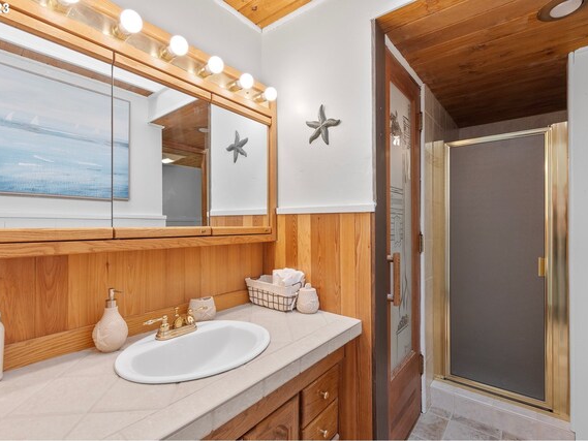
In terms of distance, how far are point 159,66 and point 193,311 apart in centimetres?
100

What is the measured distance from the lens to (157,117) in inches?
47.3

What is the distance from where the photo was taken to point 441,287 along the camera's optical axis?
2156mm

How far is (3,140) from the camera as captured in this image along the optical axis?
2.78ft

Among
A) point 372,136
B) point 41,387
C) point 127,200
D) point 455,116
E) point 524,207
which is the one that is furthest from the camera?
point 455,116

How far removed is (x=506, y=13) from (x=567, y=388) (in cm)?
194

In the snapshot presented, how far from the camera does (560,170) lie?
5.62ft

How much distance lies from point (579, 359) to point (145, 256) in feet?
7.13

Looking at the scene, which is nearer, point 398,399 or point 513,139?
point 398,399

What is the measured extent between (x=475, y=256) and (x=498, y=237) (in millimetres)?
184

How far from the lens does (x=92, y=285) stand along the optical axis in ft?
3.53

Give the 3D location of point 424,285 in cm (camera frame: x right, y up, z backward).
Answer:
(82, -41, -193)

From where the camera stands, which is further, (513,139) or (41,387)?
(513,139)

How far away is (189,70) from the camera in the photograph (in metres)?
1.30

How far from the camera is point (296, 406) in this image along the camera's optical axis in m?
1.05

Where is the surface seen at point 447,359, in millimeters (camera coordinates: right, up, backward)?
(1066, -968, -2111)

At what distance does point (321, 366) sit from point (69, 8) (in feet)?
4.90

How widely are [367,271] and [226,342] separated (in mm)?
664

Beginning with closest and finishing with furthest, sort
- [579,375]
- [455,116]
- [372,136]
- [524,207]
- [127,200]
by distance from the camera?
[127,200] < [372,136] < [579,375] < [524,207] < [455,116]

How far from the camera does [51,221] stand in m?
0.91

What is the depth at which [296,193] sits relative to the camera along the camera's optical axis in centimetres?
159

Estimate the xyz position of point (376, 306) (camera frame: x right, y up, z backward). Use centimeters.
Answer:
(36, -38, -135)

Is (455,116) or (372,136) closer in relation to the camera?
(372,136)
